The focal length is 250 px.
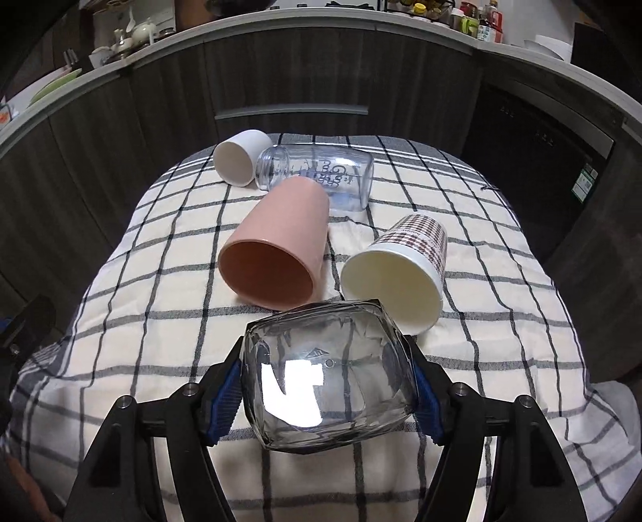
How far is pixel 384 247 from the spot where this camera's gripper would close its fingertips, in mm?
69

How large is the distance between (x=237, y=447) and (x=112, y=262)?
26.4 centimetres

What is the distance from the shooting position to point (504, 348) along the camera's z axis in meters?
0.176

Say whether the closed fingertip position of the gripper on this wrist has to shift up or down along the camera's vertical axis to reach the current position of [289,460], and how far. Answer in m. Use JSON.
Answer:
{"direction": "down", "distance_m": 0.084}

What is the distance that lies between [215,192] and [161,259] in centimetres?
12.6

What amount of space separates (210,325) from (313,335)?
0.135 metres

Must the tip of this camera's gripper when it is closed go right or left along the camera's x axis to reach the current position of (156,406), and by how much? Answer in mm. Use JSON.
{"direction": "left", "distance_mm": 60}

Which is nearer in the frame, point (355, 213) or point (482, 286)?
point (482, 286)

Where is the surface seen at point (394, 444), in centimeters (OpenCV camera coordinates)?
(4.7, 11.5, 13.6)

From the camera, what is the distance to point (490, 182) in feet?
1.178

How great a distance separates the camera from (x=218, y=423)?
0.063 m

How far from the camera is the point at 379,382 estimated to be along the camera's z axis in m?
0.080

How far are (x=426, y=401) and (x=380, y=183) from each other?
303 millimetres

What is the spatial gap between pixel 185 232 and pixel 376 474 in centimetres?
30.0

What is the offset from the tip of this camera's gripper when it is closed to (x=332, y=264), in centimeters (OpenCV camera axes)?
(0.6, -4.8, 10.1)

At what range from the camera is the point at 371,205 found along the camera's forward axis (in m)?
0.290

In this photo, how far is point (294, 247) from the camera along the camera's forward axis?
0.500ft

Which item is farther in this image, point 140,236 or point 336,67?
point 336,67

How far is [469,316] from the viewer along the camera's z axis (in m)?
0.197

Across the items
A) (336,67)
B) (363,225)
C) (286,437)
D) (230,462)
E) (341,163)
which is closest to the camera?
(286,437)

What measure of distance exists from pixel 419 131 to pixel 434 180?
0.668 metres

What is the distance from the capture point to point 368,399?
3.01 inches

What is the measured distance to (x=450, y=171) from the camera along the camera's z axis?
0.361 meters

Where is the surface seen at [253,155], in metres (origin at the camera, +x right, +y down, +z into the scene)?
(-0.089, -0.150, 0.274)

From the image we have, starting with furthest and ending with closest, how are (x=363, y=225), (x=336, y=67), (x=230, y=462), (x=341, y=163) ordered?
(x=336, y=67) → (x=363, y=225) → (x=341, y=163) → (x=230, y=462)

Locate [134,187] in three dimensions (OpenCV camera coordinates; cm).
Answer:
(-85.4, -39.6, 80.7)

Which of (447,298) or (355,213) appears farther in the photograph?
(355,213)
